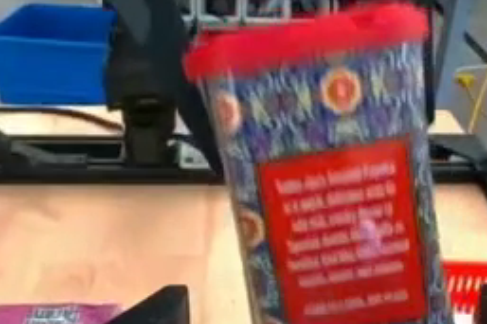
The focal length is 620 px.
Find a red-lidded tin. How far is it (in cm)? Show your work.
Position in the image: (343, 211)
Edges: (239, 235), (432, 195)
Size in the image = √((432 − 239)² + (235 − 195)²) = 197 px
Actual size ≈ 3.8 cm
Depth = focal length × actual size / size in the image = 620 × 3.8 / 197 = 12.0 cm
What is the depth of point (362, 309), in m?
0.12
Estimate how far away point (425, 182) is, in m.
0.12
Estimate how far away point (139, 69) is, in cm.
58.0
